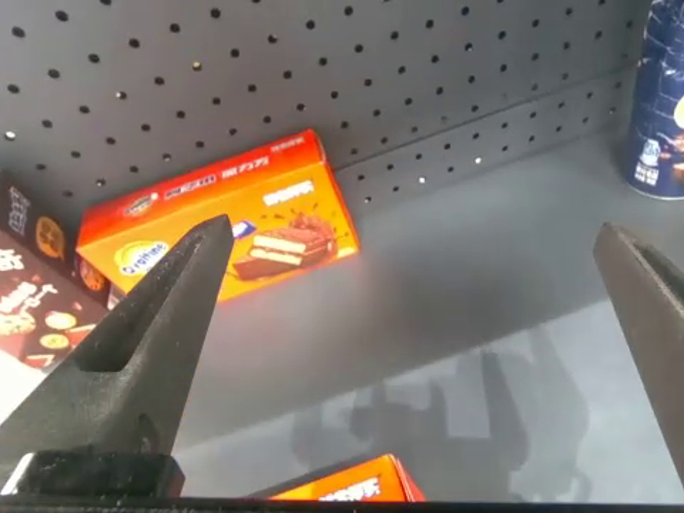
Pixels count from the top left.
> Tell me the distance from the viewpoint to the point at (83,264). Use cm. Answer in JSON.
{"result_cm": 35.6}
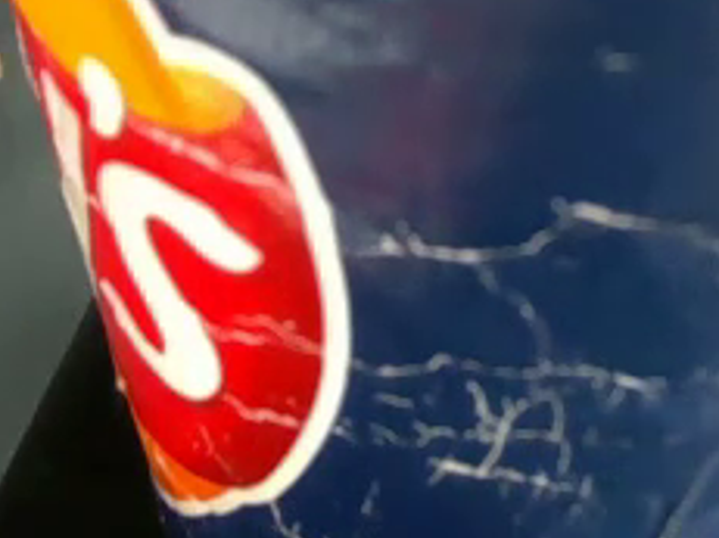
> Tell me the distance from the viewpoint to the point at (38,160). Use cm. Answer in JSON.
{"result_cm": 34.6}
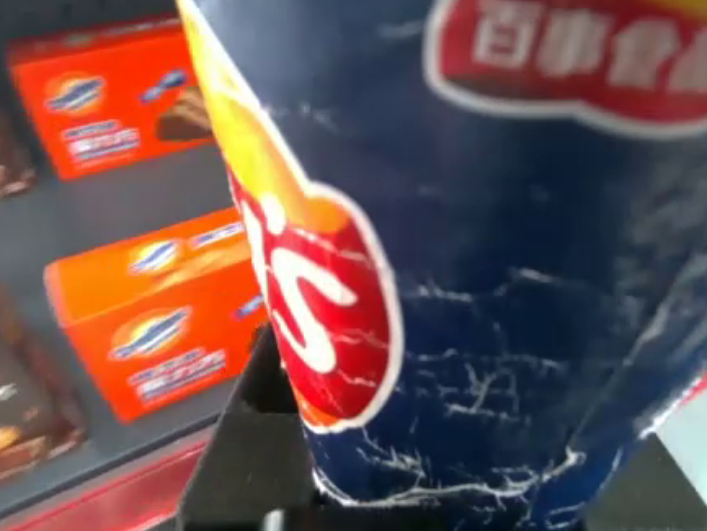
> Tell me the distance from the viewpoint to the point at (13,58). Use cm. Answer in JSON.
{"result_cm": 39.0}
